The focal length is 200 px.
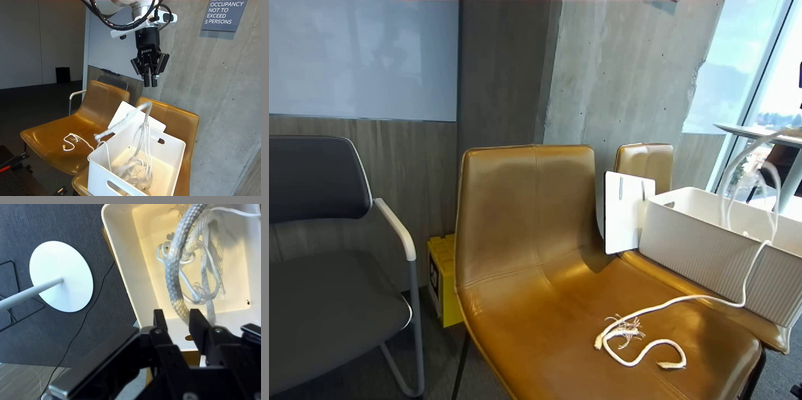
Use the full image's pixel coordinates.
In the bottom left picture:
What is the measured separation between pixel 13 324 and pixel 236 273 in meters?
2.110

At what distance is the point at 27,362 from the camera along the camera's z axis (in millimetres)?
2256

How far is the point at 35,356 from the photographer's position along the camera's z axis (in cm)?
216.7

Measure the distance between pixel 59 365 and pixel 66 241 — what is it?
126.2cm

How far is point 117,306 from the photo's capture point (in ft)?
5.157

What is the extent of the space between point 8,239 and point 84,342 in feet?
3.485

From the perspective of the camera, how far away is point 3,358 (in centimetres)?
238.6

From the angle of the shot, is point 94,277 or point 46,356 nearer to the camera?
point 94,277

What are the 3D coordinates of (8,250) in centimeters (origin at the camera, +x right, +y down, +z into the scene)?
(-103.6, -43.3, 177.0)

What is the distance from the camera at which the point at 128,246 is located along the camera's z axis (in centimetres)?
52.6

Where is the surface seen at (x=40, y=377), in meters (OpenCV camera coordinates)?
(-0.870, 0.732, 1.997)

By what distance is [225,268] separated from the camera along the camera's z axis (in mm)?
529

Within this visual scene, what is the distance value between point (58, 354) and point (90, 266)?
1.018 m

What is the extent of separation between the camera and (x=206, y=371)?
0.091 meters

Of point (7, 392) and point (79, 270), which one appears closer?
point (79, 270)

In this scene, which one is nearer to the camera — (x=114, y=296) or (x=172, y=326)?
(x=172, y=326)

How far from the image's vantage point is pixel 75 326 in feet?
5.937

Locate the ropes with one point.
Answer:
[173, 269]
